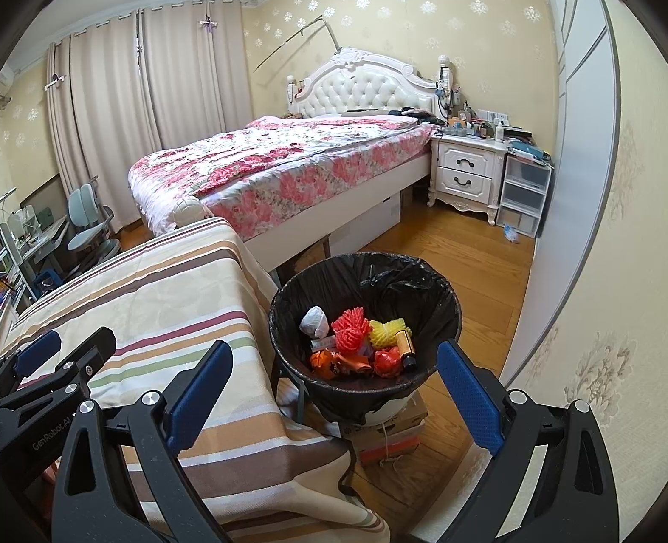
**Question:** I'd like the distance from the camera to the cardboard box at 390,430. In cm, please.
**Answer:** 45.9 centimeters

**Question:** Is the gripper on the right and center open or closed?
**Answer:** It's open.

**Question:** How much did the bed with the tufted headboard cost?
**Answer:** The photo can't tell me that.

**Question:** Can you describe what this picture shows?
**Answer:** It shows a bedroom with a flowery-covered bed, a striped cloth in the foreground and a black-lined bin holding colorful items, with black and blue gripper arms at the edges.

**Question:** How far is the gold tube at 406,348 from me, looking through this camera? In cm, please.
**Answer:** 36.6 centimeters

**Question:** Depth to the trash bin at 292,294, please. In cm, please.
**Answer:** 41.4 centimeters

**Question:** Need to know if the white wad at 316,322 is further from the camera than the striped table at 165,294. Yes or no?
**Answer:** yes

